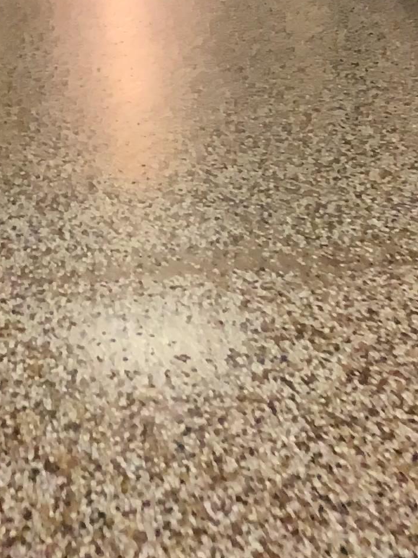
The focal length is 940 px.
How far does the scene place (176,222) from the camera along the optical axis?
9.25 ft

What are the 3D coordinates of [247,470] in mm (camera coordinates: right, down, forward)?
(76, 382, 1951)

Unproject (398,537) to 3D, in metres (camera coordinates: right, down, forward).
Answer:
(0.35, 0.47, 1.81)

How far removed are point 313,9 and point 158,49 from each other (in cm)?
95

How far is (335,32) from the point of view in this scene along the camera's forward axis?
4.34 meters

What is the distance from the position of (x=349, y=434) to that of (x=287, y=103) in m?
1.87

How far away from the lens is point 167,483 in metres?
1.91

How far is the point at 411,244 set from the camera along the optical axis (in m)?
2.71

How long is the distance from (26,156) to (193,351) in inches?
48.8

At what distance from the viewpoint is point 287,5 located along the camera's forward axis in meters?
4.67

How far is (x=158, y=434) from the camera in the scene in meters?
2.03

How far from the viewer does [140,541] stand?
5.88ft

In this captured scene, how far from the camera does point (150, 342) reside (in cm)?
231

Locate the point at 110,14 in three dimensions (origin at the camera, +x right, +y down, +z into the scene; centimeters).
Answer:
(-49, -130, 453)

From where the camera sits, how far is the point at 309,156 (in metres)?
3.21
